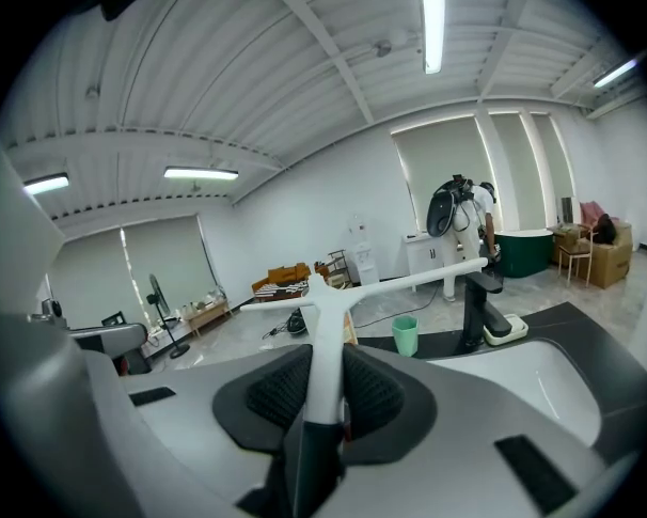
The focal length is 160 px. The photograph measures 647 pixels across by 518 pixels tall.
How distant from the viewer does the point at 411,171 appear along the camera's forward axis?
2502 mm

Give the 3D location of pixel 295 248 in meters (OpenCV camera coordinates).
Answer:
(-0.695, -0.264, 3.945)

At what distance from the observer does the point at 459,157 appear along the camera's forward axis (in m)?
2.054

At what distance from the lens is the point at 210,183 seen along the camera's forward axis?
326.3 centimetres

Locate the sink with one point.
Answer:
[536,385]

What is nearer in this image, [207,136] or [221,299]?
[207,136]

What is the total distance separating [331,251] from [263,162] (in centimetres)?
236.2

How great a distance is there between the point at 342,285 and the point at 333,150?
8.874 ft

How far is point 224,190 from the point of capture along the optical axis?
393.5 cm

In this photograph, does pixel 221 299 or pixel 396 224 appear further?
pixel 221 299

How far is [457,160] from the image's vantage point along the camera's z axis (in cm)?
208.8

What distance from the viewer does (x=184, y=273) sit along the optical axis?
3272 mm

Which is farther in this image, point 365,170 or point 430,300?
point 365,170

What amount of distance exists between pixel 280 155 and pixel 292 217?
4.680ft

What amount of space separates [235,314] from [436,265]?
4.543 meters

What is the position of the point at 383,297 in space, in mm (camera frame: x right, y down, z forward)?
(1010, 641, 2562)

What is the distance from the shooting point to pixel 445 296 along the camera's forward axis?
1846mm

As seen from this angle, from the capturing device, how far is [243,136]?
2.197m
